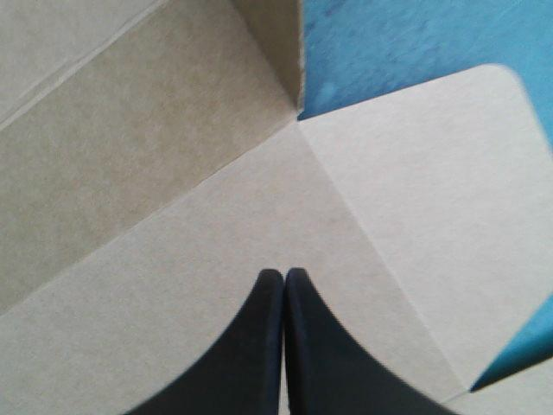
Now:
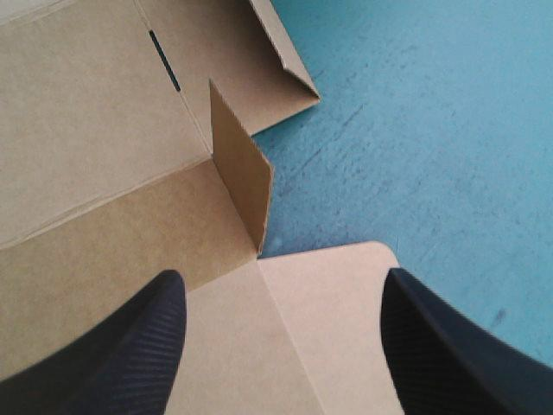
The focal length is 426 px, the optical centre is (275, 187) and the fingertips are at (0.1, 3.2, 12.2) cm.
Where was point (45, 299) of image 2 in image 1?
[31, 208]
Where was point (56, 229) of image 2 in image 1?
[26, 115]
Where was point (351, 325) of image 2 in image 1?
[447, 193]
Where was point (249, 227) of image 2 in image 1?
[279, 73]
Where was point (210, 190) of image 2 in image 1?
[216, 24]
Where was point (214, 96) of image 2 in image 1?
out of view
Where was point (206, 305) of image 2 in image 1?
[233, 193]
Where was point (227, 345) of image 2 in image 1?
[272, 239]
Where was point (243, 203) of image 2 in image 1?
[266, 34]
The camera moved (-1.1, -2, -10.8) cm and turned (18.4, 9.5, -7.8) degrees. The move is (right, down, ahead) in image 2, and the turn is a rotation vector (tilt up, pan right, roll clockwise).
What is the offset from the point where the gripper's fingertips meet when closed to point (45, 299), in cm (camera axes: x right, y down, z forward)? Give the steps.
Match in image 1: (31, 208)
Lens distortion: small
Corrected for the turn = (31, 208) rotated by (-18.4, -9.5, 7.8) degrees = (-105, 318)
Disparity in x = -105 − 45 = -150 px
Pixels from centre = -105 − 275 = -380 px
Depth = (focal length × move right − pixels from centre × move ahead) / disparity = (426 × (-1.1) − (-380) × (-10.8)) / (-150) = (-468.6 − 4104) / (-150) = -4572.6 / (-150) = 30.5 cm
Right of the camera ≈ -16.3 cm
Down from the camera ≈ 7.9 cm
Offset = (right, down, depth) − fingertips = (-16.3, 7.9, 30.5) − (0.1, 3.2, 12.2) = (-16.4, 4.7, 18.3) cm
Is that point where the fingertips would close? no
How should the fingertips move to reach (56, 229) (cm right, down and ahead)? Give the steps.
Match in image 1: (26, 115)
Lens distortion: small
Corrected for the turn = (26, 115) rotated by (-18.4, -9.5, 7.8) degrees = (-70, 211)
Disparity in x = -70 − 56 = -126 px
Pixels from centre = -70 − 275 = -345 px
Depth = (focal length × move right − pixels from centre × move ahead) / disparity = (426 × (-1.1) − (-345) × (-10.8)) / (-126) = (-468.6 − 3726) / (-126) = -4194.6 / (-126) = 33.3 cm
Right of the camera ≈ -16.9 cm
Down from the camera ≈ 3.3 cm
Offset = (right, down, depth) − fingertips = (-16.9, 3.3, 33.3) − (0.1, 3.2, 12.2) = (-17.0, 0.1, 21.1) cm
Is that point where the fingertips would close? no
